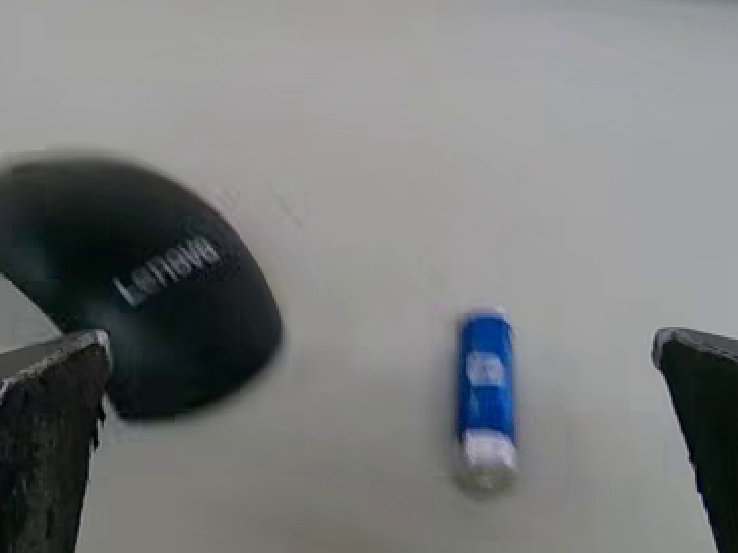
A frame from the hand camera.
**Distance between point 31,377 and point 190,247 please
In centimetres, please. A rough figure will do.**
13 centimetres.

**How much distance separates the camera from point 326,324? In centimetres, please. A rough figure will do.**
22 centimetres.

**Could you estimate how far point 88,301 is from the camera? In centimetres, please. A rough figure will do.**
19 centimetres.

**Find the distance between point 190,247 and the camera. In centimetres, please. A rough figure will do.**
21 centimetres.

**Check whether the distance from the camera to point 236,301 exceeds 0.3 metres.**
Nope.

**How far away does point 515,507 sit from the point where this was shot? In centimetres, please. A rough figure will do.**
18 centimetres.

